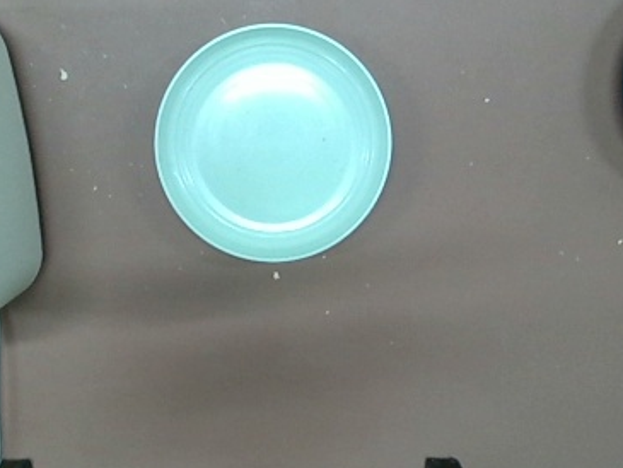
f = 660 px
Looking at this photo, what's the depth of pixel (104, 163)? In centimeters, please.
About 56.9 cm.
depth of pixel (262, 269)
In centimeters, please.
About 59.7 cm.
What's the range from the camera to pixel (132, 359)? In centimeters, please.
About 60.4 cm.
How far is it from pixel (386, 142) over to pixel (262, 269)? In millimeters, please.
About 157 mm.
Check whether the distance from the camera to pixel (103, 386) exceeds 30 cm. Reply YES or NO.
YES.
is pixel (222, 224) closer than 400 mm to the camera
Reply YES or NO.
NO.
